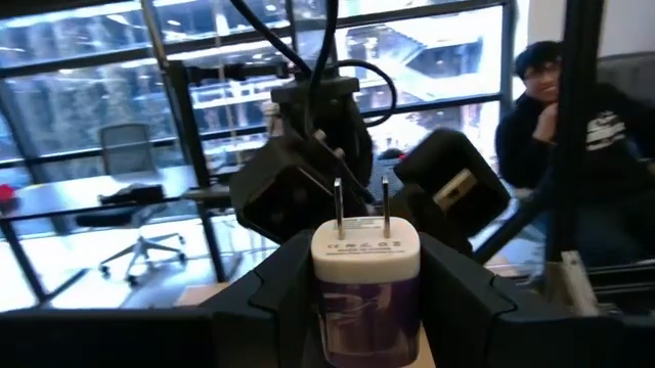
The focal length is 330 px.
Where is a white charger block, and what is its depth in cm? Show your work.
Pixel: (366, 264)
Opposite edges: (320, 292), (418, 292)
Span in pixels = 418 - 320 = 98 px
Physical span ≈ 2.5 cm
Distance = focal length * physical span / span in pixels = 330 * 2.5 / 98 = 8.4 cm
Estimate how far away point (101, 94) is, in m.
3.108
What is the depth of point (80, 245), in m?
3.143
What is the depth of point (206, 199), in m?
1.026
